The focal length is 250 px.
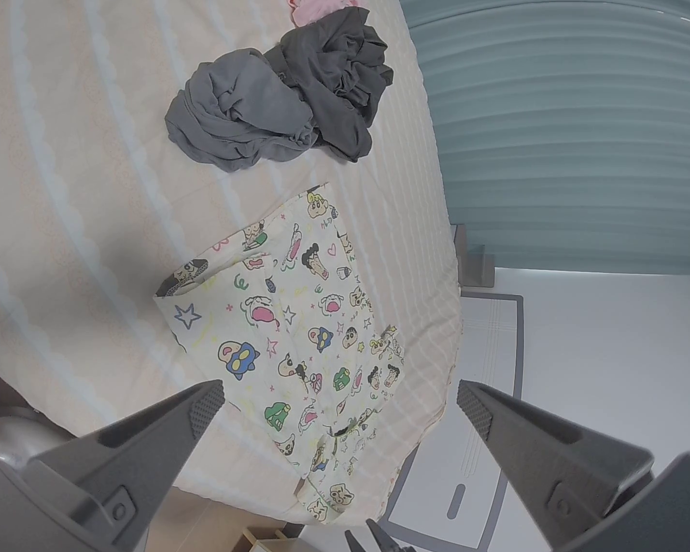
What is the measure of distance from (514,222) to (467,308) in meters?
0.676

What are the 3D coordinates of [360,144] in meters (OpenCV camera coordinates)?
(0.027, -0.216, 0.378)

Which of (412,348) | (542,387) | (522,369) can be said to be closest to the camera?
(412,348)

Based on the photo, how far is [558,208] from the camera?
1252 millimetres

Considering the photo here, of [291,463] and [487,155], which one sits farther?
[487,155]

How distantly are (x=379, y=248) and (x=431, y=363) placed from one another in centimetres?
56.2

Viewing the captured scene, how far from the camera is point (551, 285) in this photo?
1454 mm

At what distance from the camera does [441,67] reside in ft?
3.417

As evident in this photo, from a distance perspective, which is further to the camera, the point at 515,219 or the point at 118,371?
the point at 515,219

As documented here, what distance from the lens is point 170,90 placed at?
179 millimetres

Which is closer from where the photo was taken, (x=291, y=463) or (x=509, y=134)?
(x=291, y=463)

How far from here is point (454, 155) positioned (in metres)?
1.381

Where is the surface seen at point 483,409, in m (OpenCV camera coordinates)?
(0.050, 0.049, 0.078)

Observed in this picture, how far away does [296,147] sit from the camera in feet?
0.933

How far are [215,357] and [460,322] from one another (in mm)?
1171

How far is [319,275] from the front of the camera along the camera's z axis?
1.294 feet

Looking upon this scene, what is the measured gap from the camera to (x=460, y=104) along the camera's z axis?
3.758ft

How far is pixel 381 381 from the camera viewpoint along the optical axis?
1.981 ft

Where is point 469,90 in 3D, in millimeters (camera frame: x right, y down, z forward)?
(686, -1000, 1070)

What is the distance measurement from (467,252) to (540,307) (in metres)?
0.677

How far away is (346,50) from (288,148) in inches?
7.58

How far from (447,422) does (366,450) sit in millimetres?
655

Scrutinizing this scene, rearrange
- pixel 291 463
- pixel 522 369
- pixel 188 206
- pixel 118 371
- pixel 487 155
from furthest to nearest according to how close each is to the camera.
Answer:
1. pixel 487 155
2. pixel 522 369
3. pixel 291 463
4. pixel 188 206
5. pixel 118 371
